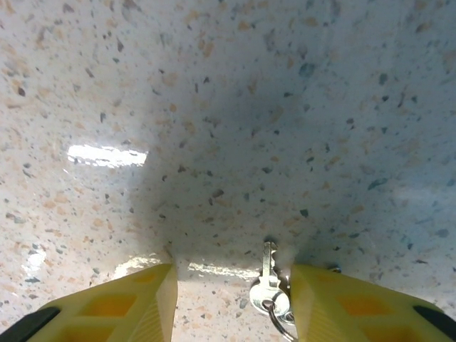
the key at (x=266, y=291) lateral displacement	1.2 cm right
